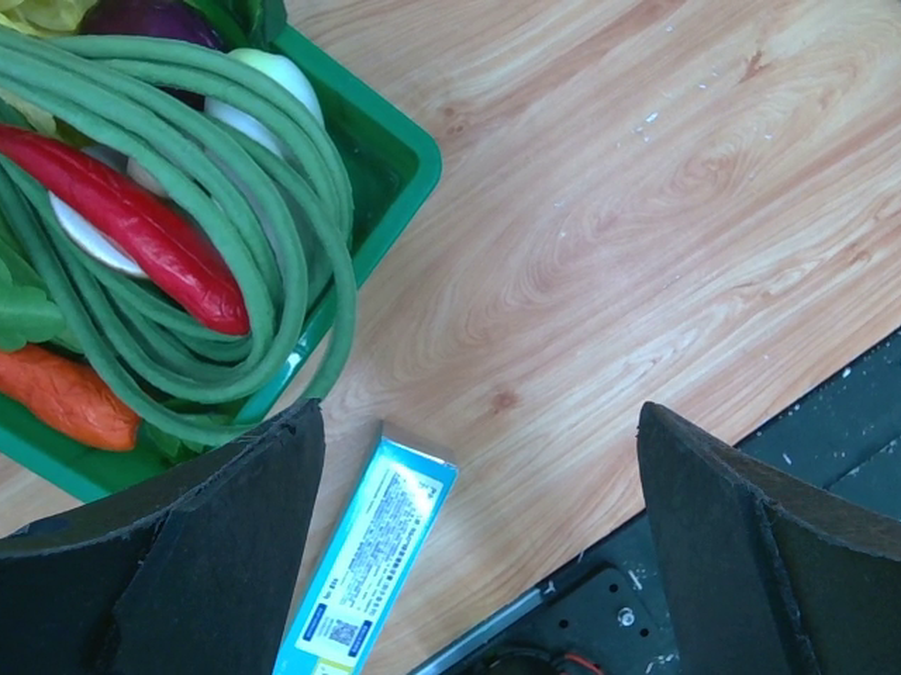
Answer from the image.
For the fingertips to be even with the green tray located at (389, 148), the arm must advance 19.6 cm.
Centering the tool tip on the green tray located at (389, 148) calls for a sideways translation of 4.9 cm to the left.
